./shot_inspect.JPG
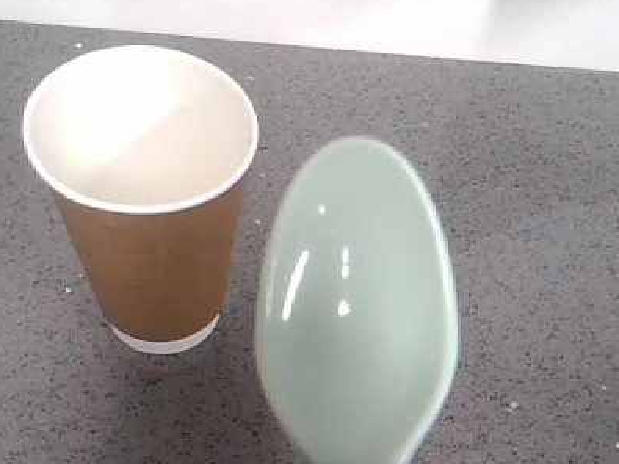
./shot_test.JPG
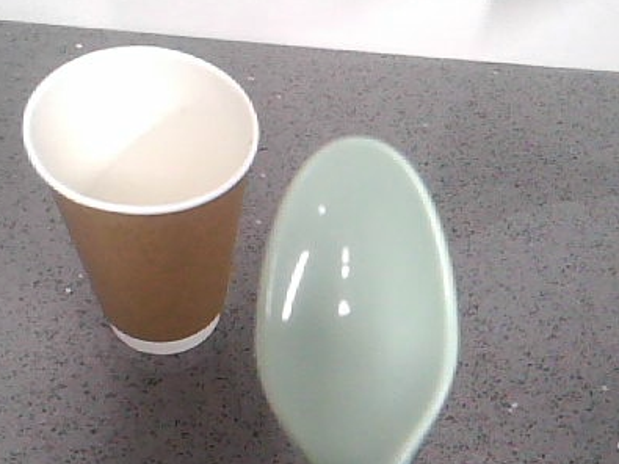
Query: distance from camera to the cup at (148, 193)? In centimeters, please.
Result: 36.6
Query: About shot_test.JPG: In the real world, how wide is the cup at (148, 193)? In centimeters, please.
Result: 8.3
